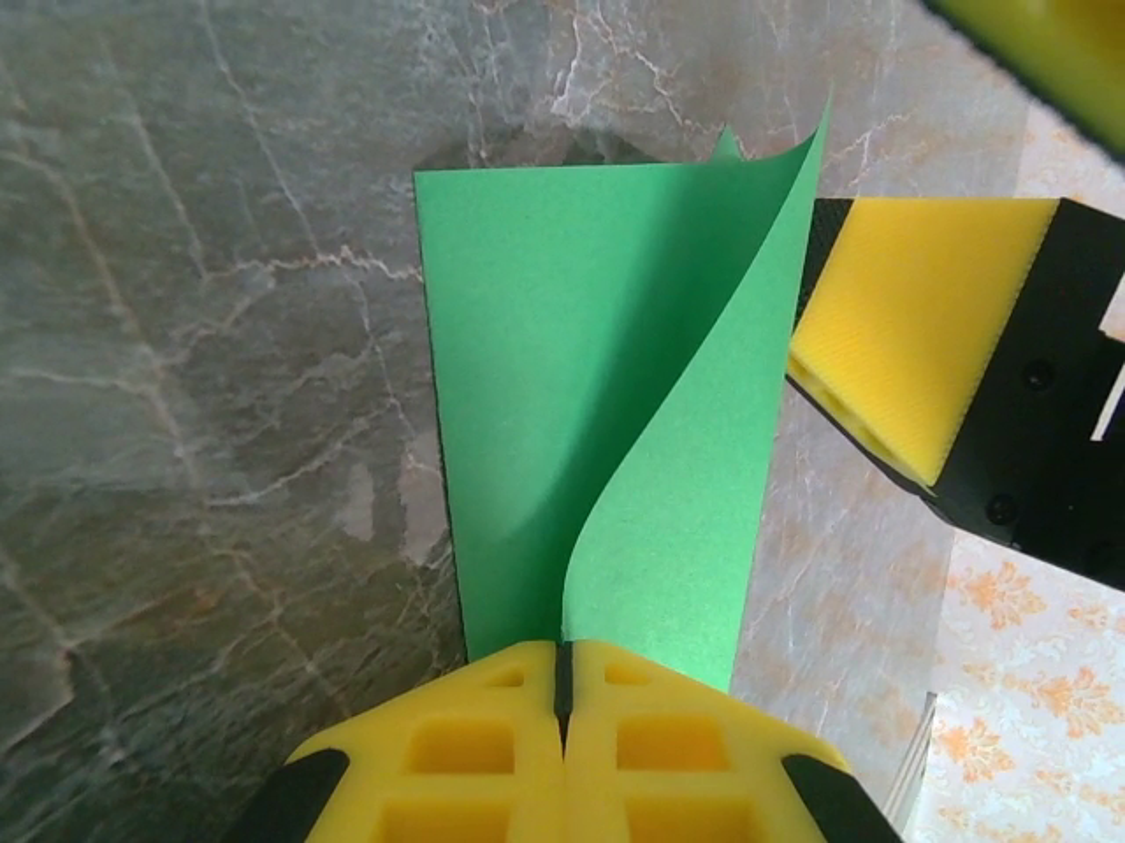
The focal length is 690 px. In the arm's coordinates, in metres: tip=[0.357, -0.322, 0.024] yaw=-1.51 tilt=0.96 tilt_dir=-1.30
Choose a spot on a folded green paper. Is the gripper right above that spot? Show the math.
Folded green paper: pixel (580, 389)
Going straight down, the gripper lands at: (520, 659)
Offset right in the image ≈ 0.013 m
Offset up in the image ≈ 0.037 m
Image right, in the arm's axes = (cos(yaw), sin(yaw)) = (cos(-1.51), sin(-1.51)) = (0.061, -0.998)
Image up, in the arm's axes = (-sin(yaw), cos(yaw)) = (0.998, 0.061)
Move = offset right · image right + offset up · image up = 0.013 · (0.061, -0.998) + 0.037 · (0.998, 0.061) = (0.038, -0.011) m
Goal = tip + move = (0.357, -0.322) + (0.038, -0.011) = (0.395, -0.333) m
Length of the move = √(0.038² + (-0.011)²) = 0.040 m
Lined up (within 0.02 m)? 0.040 ≥ 0.02, so no
